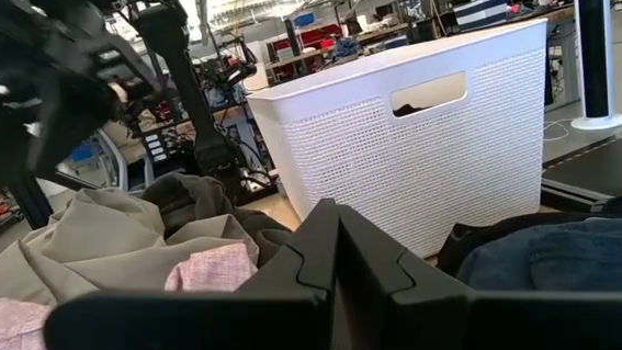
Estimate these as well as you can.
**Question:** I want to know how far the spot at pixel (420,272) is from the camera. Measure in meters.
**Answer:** 0.06 m

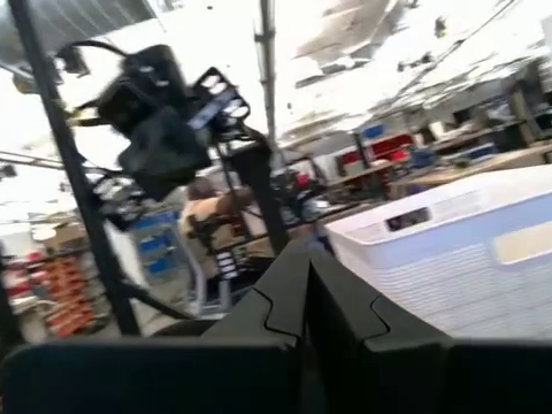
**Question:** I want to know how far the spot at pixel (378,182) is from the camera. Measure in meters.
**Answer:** 4.88 m

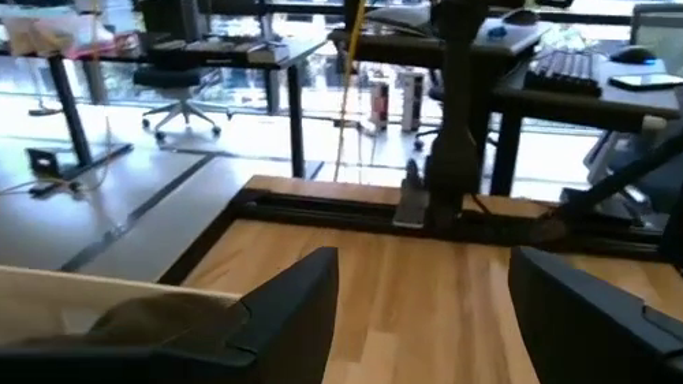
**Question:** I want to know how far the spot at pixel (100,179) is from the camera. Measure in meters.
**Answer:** 2.67 m

